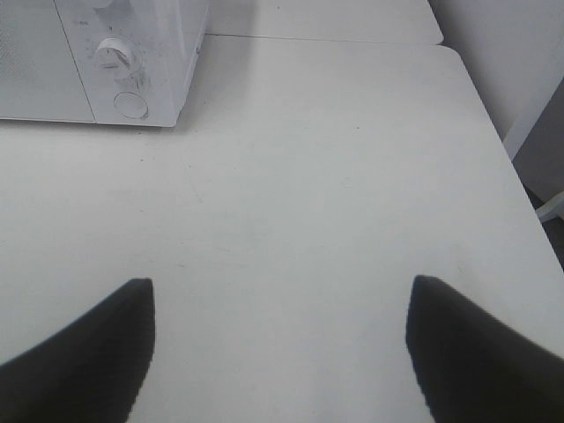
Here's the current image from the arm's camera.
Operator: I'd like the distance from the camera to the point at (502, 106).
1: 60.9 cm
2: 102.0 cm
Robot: 1
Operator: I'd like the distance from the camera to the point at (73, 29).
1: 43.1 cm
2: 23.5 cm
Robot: 1
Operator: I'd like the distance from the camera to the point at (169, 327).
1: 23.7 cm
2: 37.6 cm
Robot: 2
